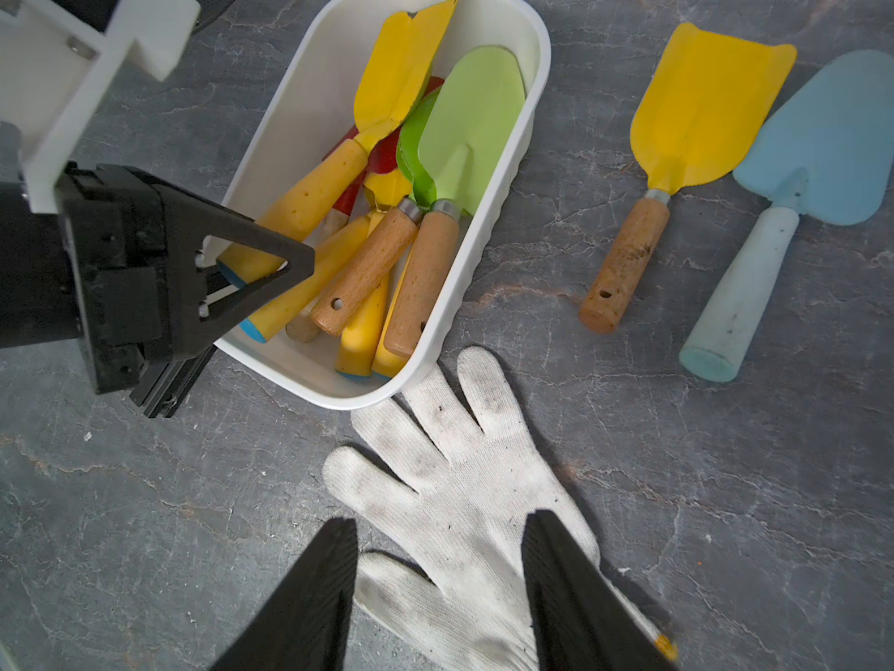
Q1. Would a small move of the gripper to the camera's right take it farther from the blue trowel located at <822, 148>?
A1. no

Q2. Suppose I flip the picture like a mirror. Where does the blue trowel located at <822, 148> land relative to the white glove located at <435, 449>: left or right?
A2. left

